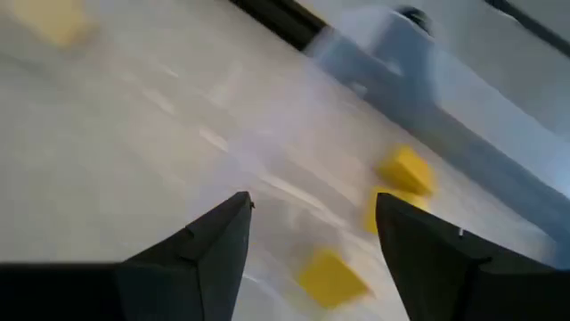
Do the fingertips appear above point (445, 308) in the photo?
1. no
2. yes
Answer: 2. yes
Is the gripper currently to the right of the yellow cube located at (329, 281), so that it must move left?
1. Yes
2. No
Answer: 2. No
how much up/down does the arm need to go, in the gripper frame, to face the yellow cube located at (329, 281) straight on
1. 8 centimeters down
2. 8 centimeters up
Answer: 1. 8 centimeters down
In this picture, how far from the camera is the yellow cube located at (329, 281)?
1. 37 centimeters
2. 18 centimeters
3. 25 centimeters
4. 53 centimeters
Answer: 2. 18 centimeters
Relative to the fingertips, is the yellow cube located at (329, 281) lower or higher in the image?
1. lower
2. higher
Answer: 1. lower
